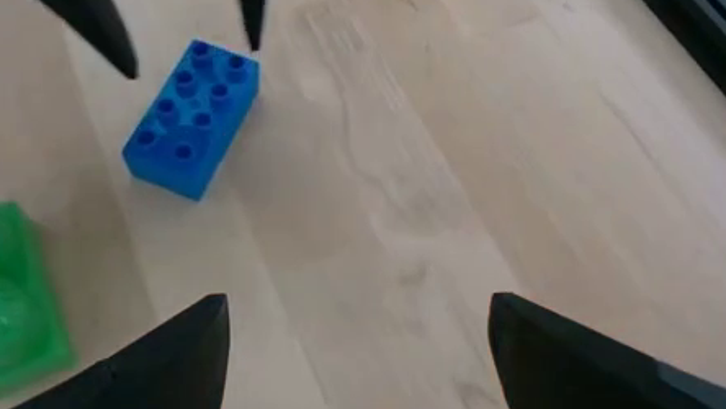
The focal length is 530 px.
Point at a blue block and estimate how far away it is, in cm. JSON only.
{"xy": [179, 144], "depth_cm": 20.3}
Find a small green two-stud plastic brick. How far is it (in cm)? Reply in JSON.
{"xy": [0, 334], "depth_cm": 15.6}
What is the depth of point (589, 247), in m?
0.224
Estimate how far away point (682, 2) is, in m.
0.266
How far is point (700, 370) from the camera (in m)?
0.206
